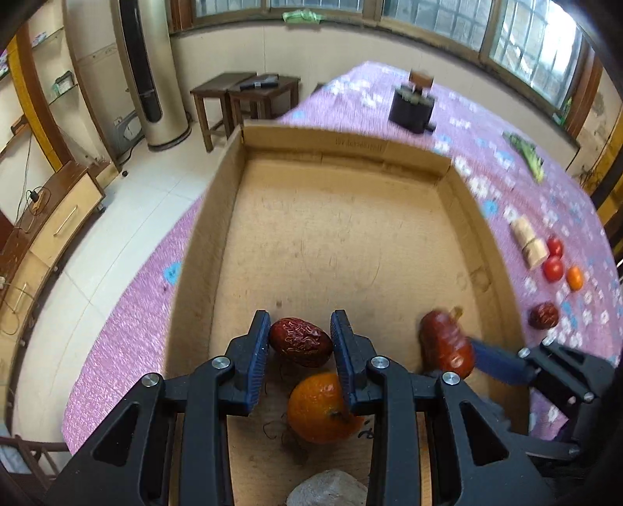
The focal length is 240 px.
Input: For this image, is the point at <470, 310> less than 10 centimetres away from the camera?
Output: No
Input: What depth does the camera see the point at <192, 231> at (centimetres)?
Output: About 11.5 centimetres.
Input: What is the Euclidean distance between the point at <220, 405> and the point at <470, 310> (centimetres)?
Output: 17.7 centimetres
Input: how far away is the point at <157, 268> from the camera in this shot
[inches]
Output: Approximately 6.0 inches.
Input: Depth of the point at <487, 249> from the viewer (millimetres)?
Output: Approximately 148 millimetres.
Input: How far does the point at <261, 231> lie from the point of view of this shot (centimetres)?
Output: 16.3 centimetres.
